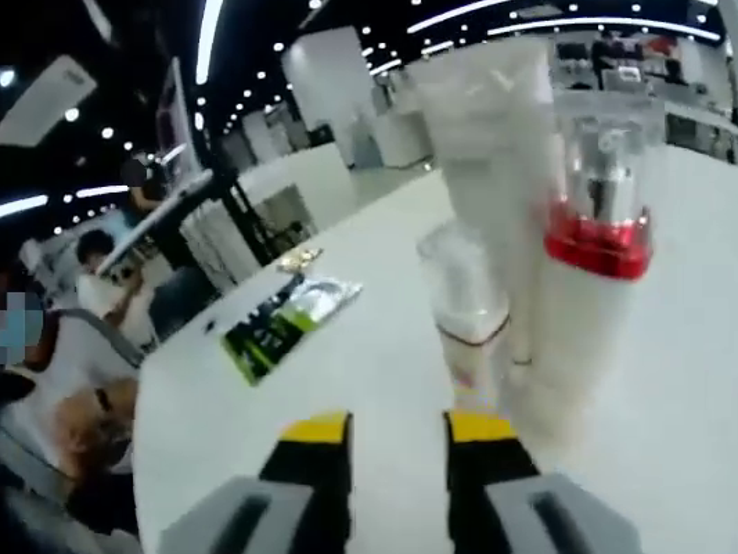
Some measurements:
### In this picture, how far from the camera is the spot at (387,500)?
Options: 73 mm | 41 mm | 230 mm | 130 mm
130 mm

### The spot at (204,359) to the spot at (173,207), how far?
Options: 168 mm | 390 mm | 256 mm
256 mm

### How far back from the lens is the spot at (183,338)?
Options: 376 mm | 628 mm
376 mm

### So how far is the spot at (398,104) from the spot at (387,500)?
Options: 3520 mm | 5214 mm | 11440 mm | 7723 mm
3520 mm

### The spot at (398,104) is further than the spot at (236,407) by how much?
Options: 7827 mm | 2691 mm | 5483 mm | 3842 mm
2691 mm

